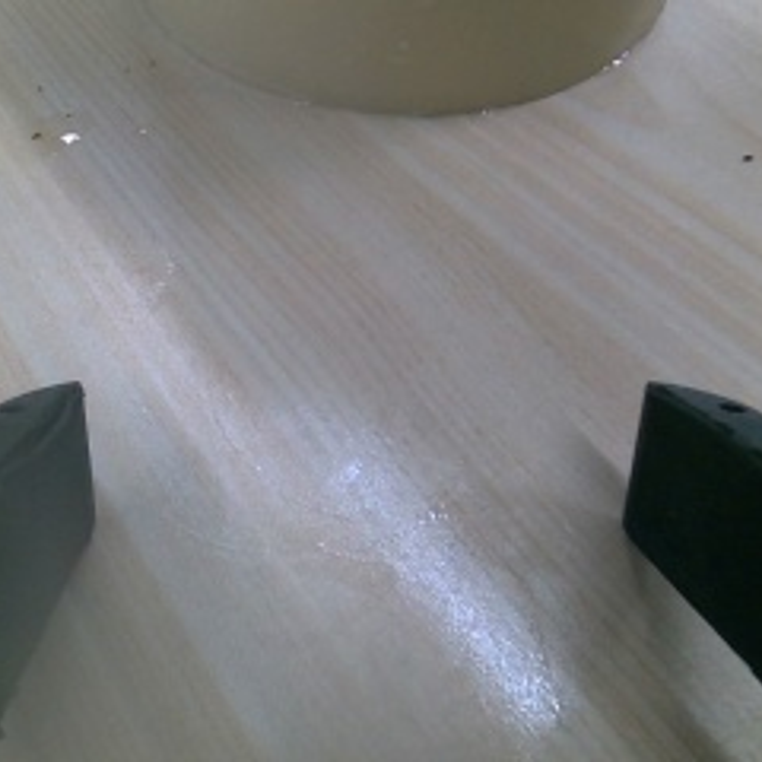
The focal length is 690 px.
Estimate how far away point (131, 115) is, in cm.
14.6
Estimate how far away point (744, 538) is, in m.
0.069
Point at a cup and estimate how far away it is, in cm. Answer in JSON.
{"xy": [404, 55], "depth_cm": 13.3}
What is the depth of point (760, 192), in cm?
13.4
